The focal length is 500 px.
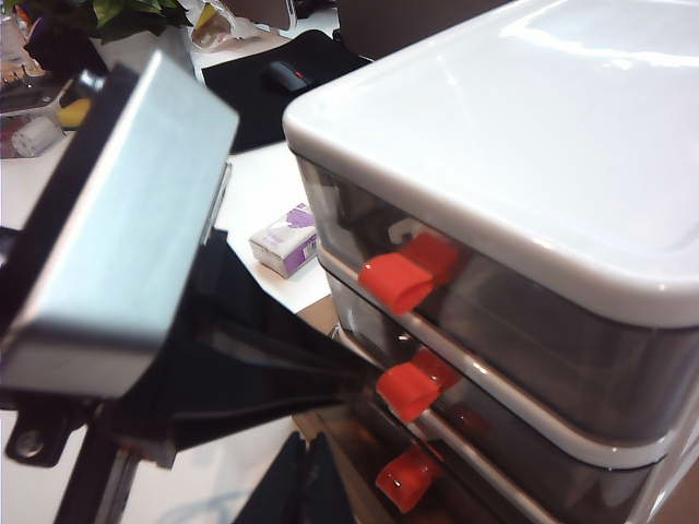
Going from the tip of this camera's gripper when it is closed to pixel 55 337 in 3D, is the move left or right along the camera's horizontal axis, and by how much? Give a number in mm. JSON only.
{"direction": "left", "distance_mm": 41}

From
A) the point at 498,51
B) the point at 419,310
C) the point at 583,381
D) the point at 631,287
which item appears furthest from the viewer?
the point at 498,51

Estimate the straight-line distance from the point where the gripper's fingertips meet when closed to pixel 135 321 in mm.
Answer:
41

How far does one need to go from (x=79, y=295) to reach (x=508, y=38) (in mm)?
166

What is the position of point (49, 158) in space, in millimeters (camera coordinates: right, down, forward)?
(-487, -162, 794)

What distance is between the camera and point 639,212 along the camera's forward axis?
98 millimetres

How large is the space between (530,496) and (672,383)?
7.6 centimetres

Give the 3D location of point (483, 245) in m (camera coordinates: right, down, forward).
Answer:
(0.027, -0.003, 0.107)

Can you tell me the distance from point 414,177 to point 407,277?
0.090 ft

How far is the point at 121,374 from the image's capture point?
0.307ft

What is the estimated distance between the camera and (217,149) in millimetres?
116

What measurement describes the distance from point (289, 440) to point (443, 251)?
2.34 inches

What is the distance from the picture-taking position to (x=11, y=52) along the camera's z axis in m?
1.071

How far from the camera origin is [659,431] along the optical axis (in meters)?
0.110

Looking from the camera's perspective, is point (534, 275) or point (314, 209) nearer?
point (534, 275)

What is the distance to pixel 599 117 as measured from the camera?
0.129m

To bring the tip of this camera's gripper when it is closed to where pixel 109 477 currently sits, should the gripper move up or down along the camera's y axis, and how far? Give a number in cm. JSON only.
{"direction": "down", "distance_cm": 3.1}

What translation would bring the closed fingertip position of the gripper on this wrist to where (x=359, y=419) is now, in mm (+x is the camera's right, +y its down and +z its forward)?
(11, 41, 147)

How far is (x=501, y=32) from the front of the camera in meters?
0.188

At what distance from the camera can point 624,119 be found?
126 mm

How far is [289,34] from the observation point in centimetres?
113.1

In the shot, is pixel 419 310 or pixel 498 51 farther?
pixel 498 51

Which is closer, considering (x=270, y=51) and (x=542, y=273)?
(x=542, y=273)

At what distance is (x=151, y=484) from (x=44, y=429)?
0.231m

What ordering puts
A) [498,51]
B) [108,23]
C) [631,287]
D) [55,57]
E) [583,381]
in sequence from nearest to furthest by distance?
[631,287]
[583,381]
[498,51]
[108,23]
[55,57]

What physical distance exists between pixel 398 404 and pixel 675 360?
9.1 centimetres

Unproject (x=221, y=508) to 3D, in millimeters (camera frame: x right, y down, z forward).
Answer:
(-86, 159, 320)
